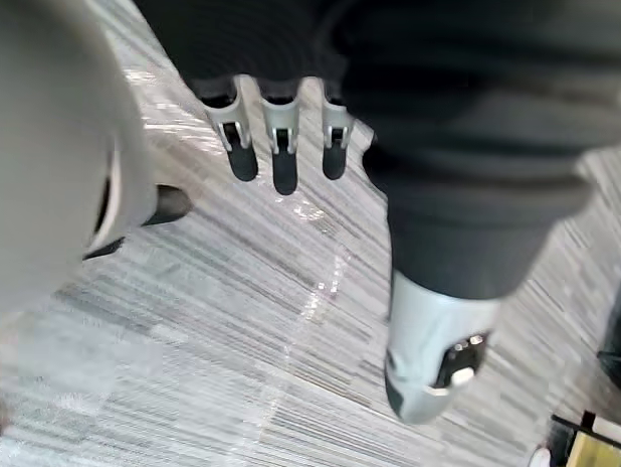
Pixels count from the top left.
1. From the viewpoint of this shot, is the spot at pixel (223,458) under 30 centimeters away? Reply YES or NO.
NO.
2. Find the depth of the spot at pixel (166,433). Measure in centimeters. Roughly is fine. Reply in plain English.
About 55 centimeters from the camera.
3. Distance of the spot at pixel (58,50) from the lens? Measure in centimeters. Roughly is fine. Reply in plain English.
About 14 centimeters from the camera.
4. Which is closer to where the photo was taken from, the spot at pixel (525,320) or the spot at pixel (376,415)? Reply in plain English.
That's the spot at pixel (376,415).
